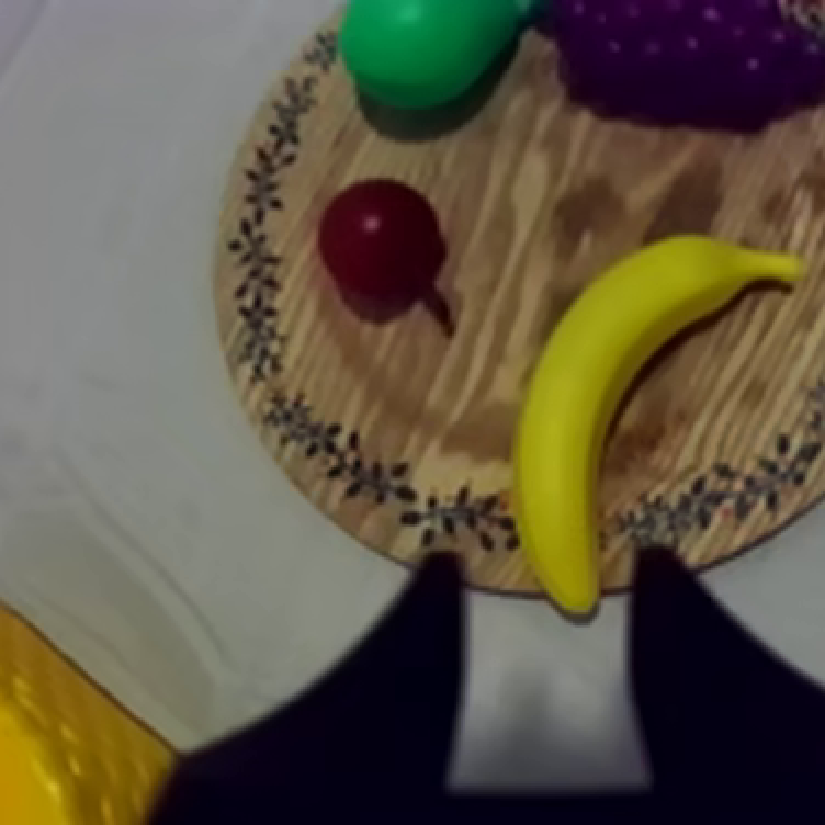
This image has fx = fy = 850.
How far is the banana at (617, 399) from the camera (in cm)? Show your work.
Actual size ≈ 14.0 cm
Opposite edges: (522, 549), (719, 240)
Size in pixels = √((719 - 522)² + (549 - 240)²) = 366 px
Distance = focal length · actual size / size in pixels = 850 · 14.0 / 366 = 32.5 cm
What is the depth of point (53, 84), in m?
0.468
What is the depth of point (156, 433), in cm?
39.4
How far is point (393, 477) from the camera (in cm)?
34.6
